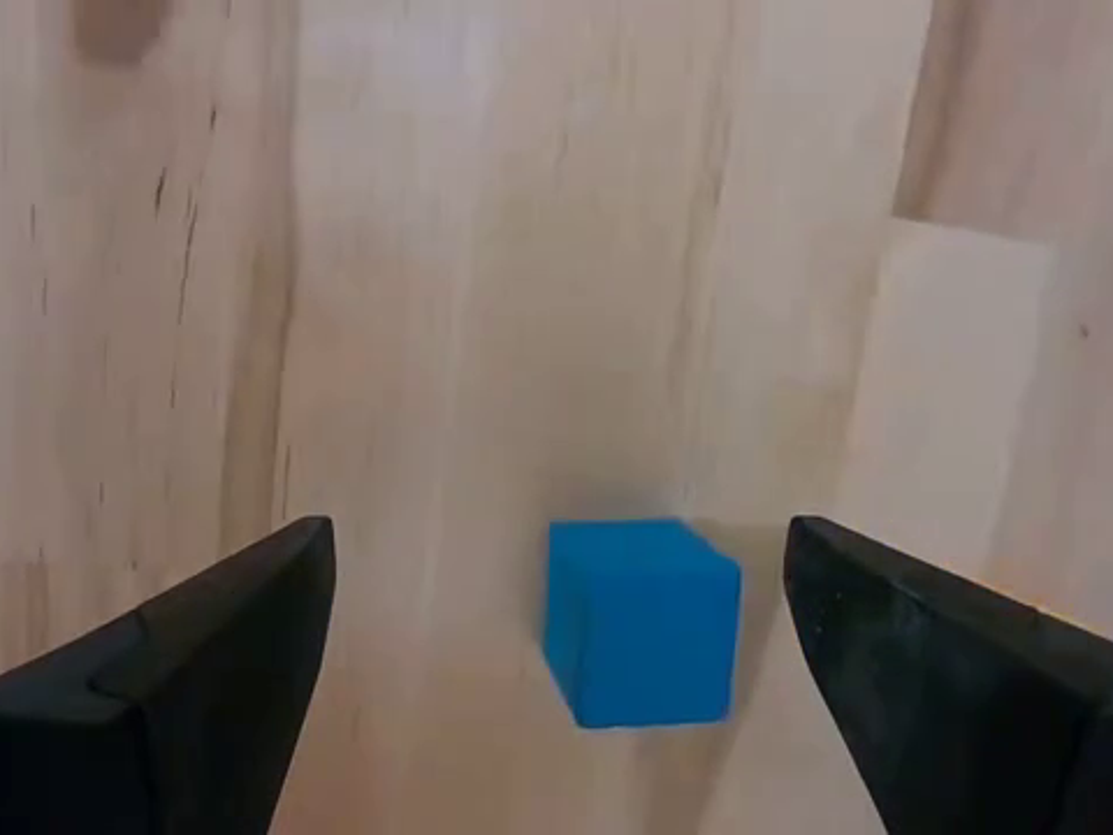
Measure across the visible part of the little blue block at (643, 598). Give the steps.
Actual size ≈ 4.0 cm
Opposite edges: (643, 520), (643, 724)
Size in the image = 724 − 520 = 204 px
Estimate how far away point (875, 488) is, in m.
0.170
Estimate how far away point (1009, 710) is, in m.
0.066
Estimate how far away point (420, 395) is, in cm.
14.9
